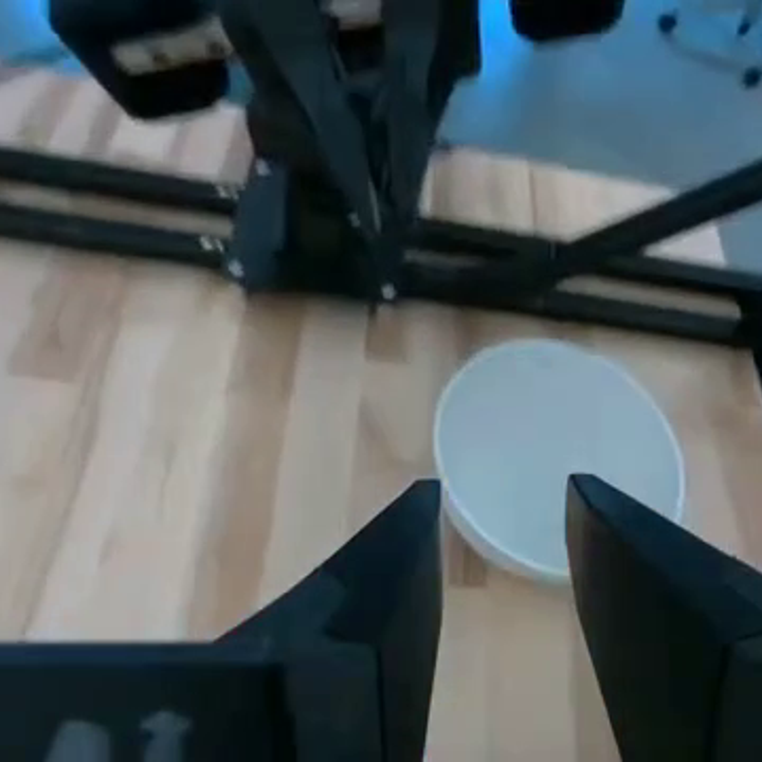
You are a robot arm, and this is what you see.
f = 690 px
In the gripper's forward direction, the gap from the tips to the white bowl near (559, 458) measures 308 millimeters.
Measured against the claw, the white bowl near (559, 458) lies right.
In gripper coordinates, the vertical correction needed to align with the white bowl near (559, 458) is 140 millimeters down.
